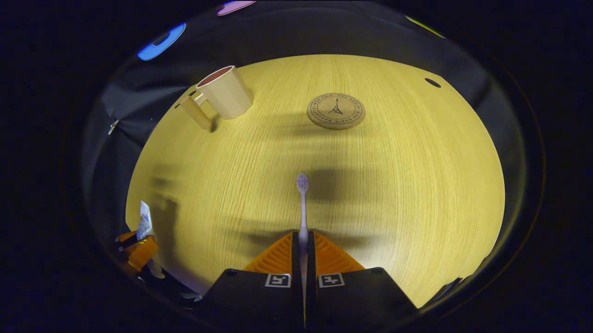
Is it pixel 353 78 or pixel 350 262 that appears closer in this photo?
pixel 350 262

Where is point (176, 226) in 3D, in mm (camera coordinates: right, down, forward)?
(-211, 111, 178)

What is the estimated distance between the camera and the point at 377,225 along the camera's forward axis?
0.13 m

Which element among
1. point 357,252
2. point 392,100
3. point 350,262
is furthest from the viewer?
point 392,100

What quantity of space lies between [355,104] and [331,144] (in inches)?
3.98

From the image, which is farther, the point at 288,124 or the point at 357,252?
the point at 288,124

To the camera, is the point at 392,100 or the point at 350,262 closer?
the point at 350,262

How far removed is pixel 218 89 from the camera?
0.598 feet

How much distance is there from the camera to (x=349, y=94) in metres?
0.22

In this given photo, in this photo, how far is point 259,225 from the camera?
159 mm

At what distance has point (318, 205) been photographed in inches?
6.18

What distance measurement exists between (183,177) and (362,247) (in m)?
0.30

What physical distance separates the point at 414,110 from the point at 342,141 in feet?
0.57

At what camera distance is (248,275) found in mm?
61

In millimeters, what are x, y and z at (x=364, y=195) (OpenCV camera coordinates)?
(74, 30, 151)

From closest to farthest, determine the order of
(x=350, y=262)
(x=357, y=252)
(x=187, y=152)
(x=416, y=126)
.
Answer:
(x=350, y=262)
(x=357, y=252)
(x=416, y=126)
(x=187, y=152)

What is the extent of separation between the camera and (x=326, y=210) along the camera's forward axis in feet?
0.50

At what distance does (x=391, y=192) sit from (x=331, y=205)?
0.235ft

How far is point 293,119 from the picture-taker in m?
0.22

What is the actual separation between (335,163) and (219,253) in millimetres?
203

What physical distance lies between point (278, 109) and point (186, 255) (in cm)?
32.5

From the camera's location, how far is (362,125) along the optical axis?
18.9 centimetres

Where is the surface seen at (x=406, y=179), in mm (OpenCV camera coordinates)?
(131, 12, 146)
